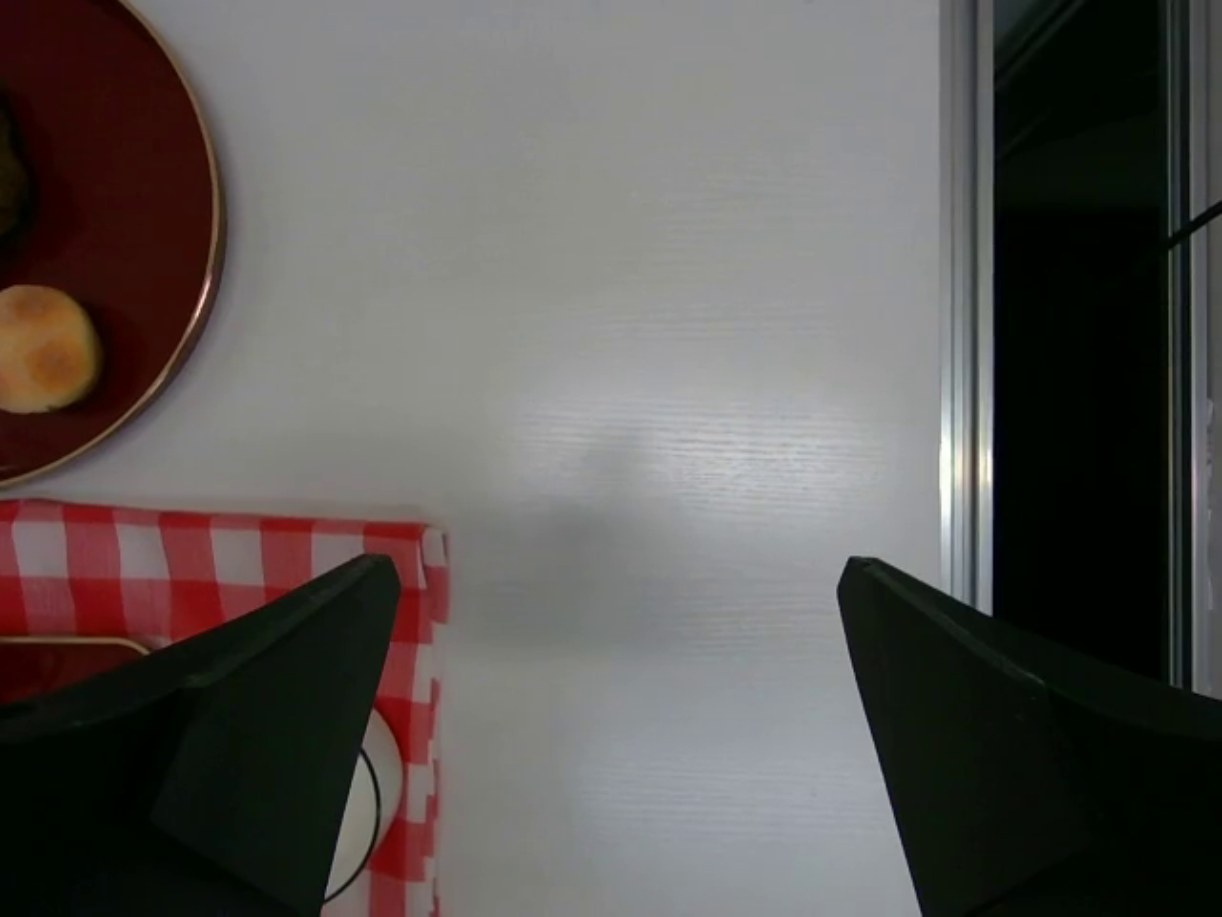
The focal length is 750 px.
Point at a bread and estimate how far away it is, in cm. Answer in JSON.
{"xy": [48, 339], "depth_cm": 38.4}
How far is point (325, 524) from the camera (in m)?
0.40
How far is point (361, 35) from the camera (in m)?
0.42
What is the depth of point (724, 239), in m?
0.42
